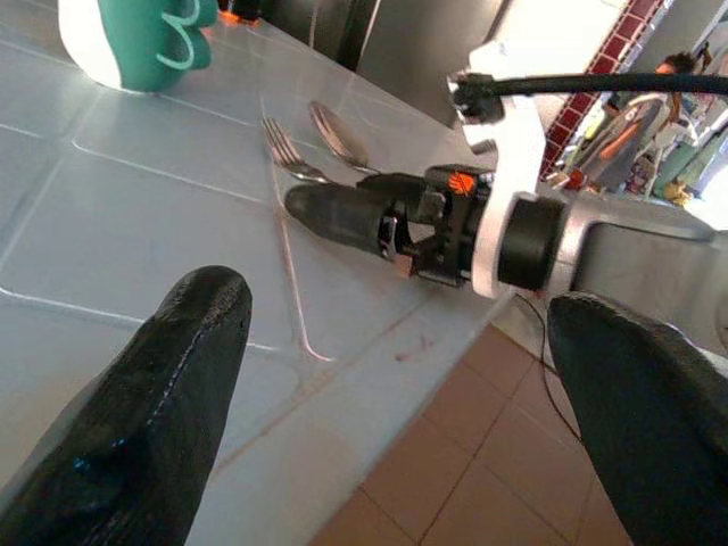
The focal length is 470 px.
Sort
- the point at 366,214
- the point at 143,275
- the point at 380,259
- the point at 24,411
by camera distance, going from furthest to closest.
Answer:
1. the point at 380,259
2. the point at 366,214
3. the point at 143,275
4. the point at 24,411

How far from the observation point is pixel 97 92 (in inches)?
11.27

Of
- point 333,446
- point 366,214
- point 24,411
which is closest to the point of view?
point 24,411

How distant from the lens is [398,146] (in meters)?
0.43

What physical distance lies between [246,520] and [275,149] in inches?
9.65

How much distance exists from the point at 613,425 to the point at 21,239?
198mm

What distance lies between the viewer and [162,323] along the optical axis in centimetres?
7.3

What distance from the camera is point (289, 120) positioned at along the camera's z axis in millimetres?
376

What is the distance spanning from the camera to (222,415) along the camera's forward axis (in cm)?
8.5

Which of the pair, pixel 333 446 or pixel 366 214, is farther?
pixel 366 214

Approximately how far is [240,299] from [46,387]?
81mm

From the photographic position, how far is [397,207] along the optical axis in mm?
219

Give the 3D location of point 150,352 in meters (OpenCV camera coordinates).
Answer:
(-0.032, 0.012, 0.067)

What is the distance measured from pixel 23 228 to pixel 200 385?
0.15 meters

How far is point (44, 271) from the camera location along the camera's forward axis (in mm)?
162

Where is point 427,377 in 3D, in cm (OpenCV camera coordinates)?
(2.5, 4.6, 19.4)

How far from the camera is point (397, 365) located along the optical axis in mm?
193

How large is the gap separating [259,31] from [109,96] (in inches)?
15.23

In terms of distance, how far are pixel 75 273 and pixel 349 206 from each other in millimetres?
118

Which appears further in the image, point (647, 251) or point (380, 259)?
point (380, 259)

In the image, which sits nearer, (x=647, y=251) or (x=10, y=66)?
(x=647, y=251)

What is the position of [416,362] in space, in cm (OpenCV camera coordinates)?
(2.1, 4.1, 19.9)

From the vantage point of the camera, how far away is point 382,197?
0.22 m
